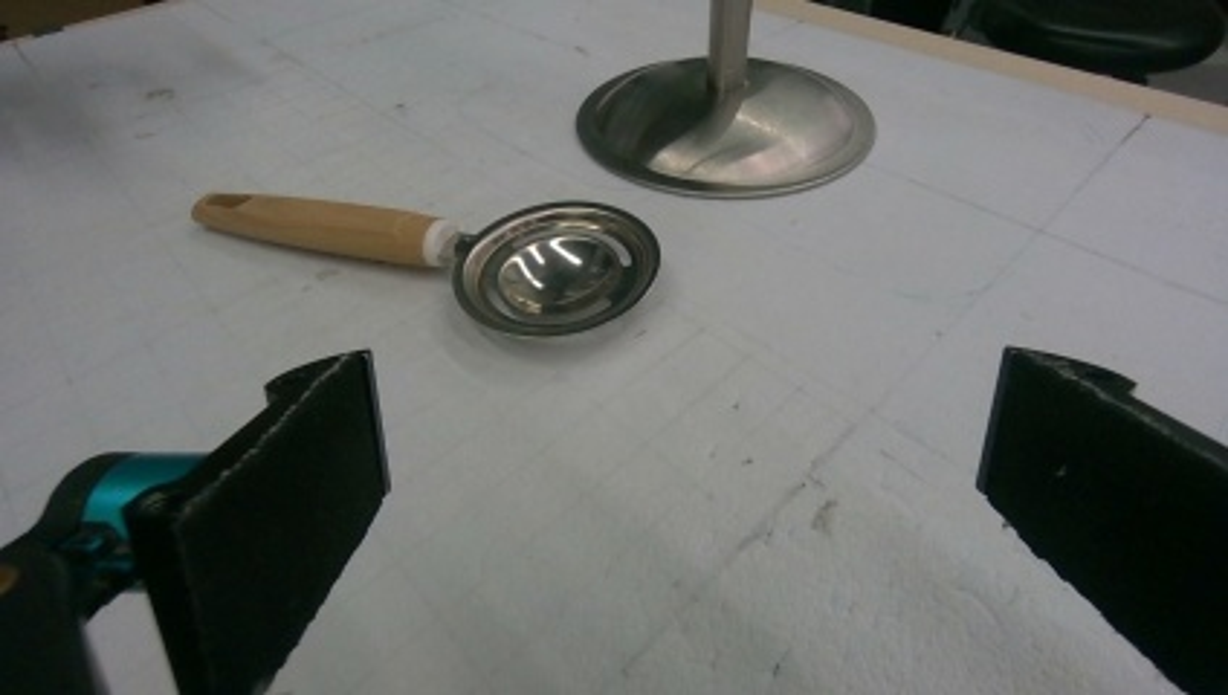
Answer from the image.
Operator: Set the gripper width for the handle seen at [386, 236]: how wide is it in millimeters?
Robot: 20 millimetres
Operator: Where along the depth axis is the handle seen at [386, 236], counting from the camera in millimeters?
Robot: 230 millimetres
